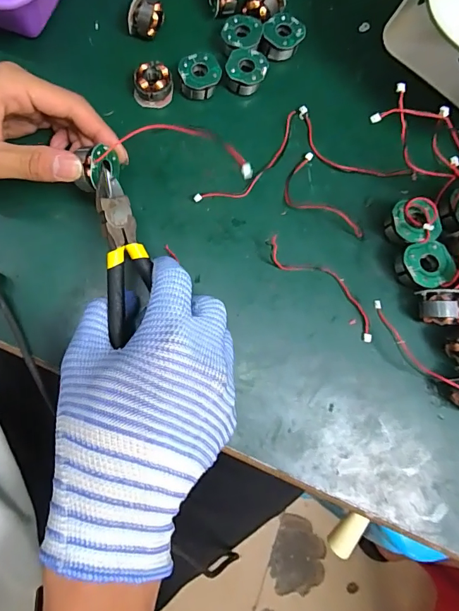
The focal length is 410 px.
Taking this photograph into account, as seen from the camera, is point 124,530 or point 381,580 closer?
point 124,530

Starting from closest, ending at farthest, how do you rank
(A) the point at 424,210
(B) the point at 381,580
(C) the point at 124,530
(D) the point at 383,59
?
1. (C) the point at 124,530
2. (A) the point at 424,210
3. (D) the point at 383,59
4. (B) the point at 381,580

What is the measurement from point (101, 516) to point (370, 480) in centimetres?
17.2

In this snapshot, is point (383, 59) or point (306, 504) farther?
point (306, 504)

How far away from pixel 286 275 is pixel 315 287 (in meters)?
0.022

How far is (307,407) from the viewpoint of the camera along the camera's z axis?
295 mm

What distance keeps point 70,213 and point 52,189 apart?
0.024 metres

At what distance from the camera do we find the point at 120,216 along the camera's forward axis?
237 mm

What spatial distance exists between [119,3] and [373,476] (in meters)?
0.404

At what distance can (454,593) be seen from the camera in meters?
0.941

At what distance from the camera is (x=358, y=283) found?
1.000 feet

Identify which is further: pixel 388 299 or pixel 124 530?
pixel 388 299

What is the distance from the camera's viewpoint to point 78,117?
231mm

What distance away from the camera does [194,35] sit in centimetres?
30.9

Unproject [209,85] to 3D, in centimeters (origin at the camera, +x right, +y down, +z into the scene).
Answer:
(-1.6, -17.2, 28.5)

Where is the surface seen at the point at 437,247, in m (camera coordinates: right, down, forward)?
(0.135, -0.046, 0.294)

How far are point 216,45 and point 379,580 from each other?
1104 mm

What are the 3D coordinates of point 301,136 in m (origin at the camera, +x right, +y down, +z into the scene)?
(0.054, -0.138, 0.309)

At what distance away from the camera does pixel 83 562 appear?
193mm

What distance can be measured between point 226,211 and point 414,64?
208 millimetres

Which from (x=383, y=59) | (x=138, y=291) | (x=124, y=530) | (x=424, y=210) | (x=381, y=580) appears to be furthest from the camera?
(x=381, y=580)

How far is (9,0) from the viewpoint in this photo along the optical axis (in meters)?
0.219

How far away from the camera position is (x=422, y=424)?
0.303 m
